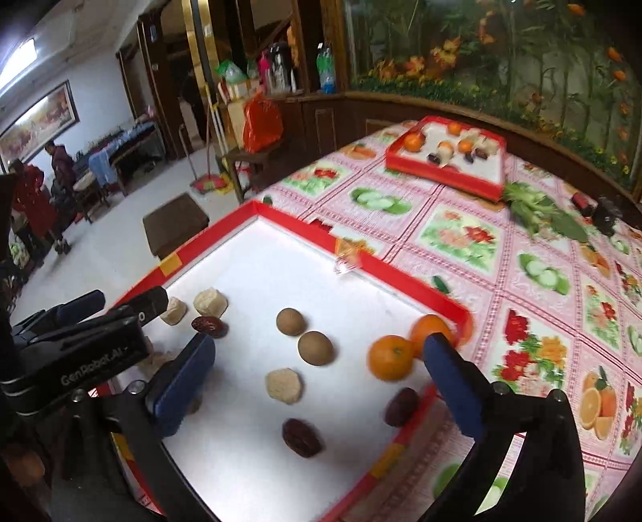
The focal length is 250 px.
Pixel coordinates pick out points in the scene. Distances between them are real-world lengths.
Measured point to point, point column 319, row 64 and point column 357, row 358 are 138.1 centimetres apart.
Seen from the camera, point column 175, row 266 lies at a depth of 22.1 centimetres.
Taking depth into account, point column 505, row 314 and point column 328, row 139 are 132.7 centimetres apart.
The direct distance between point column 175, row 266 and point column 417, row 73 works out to 122.6 centimetres.
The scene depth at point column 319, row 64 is 97.9 centimetres.
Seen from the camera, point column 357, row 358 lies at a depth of 16.3 centimetres.
